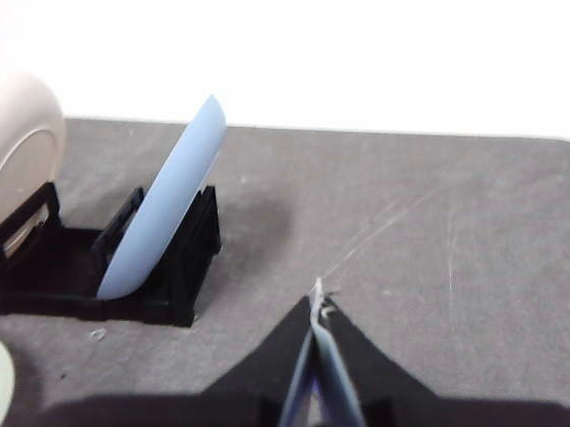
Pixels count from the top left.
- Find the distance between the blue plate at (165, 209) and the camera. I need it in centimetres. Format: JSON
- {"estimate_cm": 31.8}
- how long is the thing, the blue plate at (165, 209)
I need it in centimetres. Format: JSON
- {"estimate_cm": 17.4}
